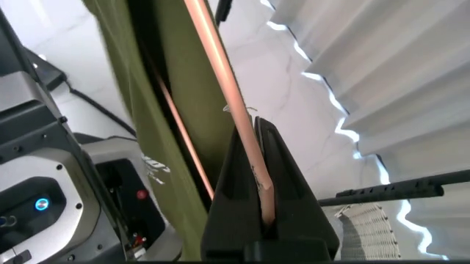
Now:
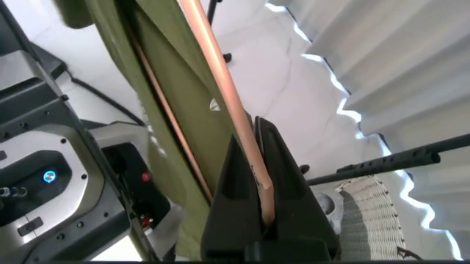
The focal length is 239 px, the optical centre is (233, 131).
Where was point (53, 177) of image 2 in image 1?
[45, 205]
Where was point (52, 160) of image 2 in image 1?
[45, 187]
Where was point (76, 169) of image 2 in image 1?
[71, 198]
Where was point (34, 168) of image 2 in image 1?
[26, 195]
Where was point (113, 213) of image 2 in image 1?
[107, 245]
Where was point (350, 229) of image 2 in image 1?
[348, 254]
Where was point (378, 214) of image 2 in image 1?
[377, 240]
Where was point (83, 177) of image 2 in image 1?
[78, 206]
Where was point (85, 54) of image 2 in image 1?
[86, 65]
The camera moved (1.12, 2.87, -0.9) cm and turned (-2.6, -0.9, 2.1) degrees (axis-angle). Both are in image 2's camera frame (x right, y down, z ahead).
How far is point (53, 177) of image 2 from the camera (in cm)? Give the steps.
Same point in image 1: (45, 205)
Lens distortion: small
Corrected for the turn = (45, 205) rotated by (2.6, 0.9, -2.1) degrees = (56, 199)
Parallax in y = 199 - 177 = 22 px
Pixels from centre = 199 - 131 = 68 px
Depth = (focal length * move down - pixels from centre * move ahead) / parallax = (239 * 2.87 - 68 * (-0.9)) / 22 = (685.93 - (-61.2)) / 22 = 747.13 / 22 = 34.0 cm
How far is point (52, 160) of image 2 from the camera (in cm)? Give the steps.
Same point in image 1: (45, 187)
Lens distortion: small
Corrected for the turn = (45, 187) rotated by (2.6, 0.9, -2.1) degrees = (55, 182)
Parallax in y = 182 - 160 = 22 px
Pixels from centre = 182 - 131 = 51 px
Depth = (focal length * move down - pixels from centre * move ahead) / parallax = (239 * 2.87 - 51 * (-0.9)) / 22 = (685.93 - (-45.9)) / 22 = 731.83 / 22 = 33.3 cm
